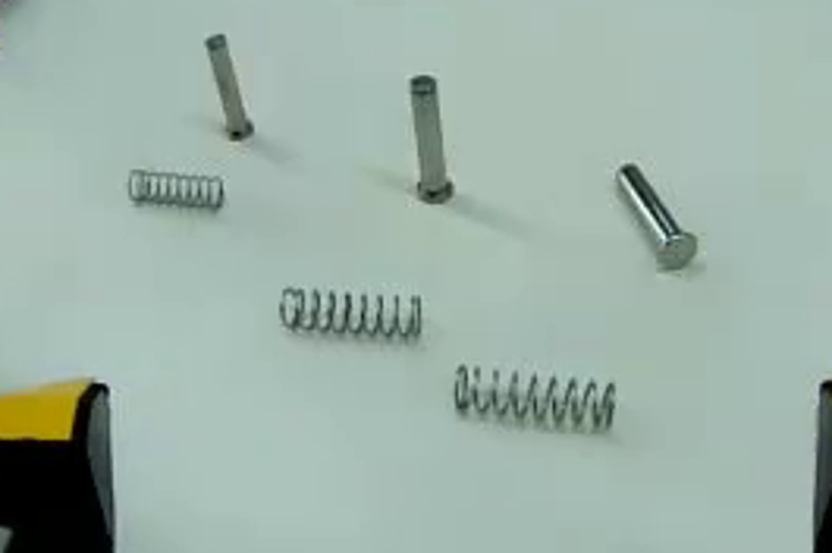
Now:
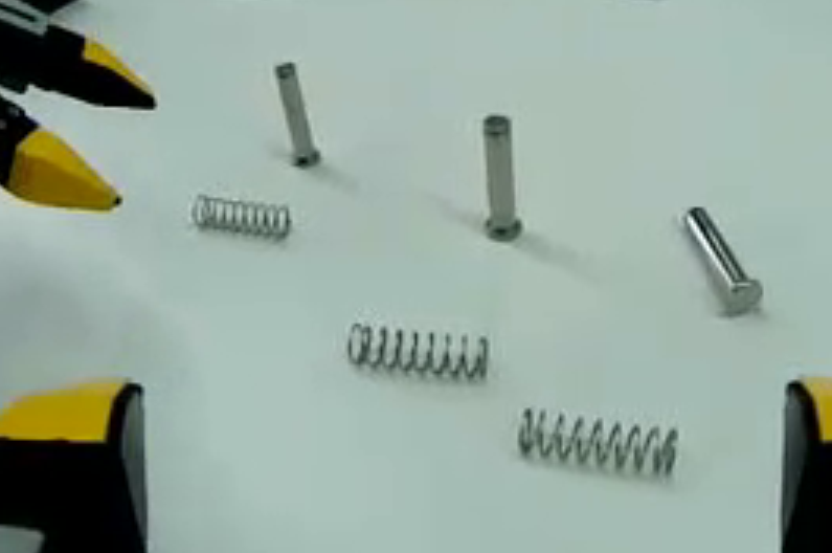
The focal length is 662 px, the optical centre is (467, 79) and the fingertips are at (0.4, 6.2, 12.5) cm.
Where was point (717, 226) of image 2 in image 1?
[649, 183]
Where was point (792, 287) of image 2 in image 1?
[728, 240]
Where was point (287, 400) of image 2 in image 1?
[223, 368]
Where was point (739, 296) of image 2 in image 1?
[673, 250]
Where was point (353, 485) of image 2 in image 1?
[291, 449]
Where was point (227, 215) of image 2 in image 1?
[162, 188]
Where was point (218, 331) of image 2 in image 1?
[155, 304]
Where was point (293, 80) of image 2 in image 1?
[223, 52]
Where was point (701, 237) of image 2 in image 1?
[634, 193]
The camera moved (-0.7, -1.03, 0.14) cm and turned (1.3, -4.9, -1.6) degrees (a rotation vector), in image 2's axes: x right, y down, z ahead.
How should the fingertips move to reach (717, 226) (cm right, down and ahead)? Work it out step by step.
Match in image 1: (649, 183)
Lens distortion: too large to triangulate
Depth by eye ≈ 28.6 cm
Right of the camera ≈ 11.6 cm
Down from the camera ≈ 6.8 cm
From the fingertips = (right, down, depth) − fingertips = (11.6, 6.8, 28.6) − (0.4, 6.2, 12.5) = (11.2, 0.6, 16.1) cm
Would closing now pinch that exact spot? no
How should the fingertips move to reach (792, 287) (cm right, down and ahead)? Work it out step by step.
Match in image 1: (728, 240)
Lens distortion: too large to triangulate
Depth by eye ≈ 24.4 cm
Right of the camera ≈ 13.6 cm
Down from the camera ≈ 8.7 cm
From the fingertips = (right, down, depth) − fingertips = (13.6, 8.7, 24.4) − (0.4, 6.2, 12.5) = (13.2, 2.5, 11.9) cm
Would closing now pinch that exact spot? no
